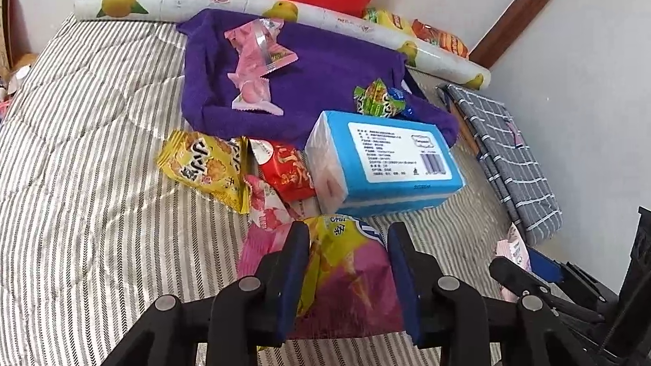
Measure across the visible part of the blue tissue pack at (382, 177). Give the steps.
True span ≈ 9.9 cm
Edges: (380, 213), (388, 118)
Apparent span = √((388 − 380)² + (213 − 118)²) = 95 px
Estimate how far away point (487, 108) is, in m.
0.56
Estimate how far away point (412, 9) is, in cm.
61.7
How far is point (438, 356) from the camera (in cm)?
21.8
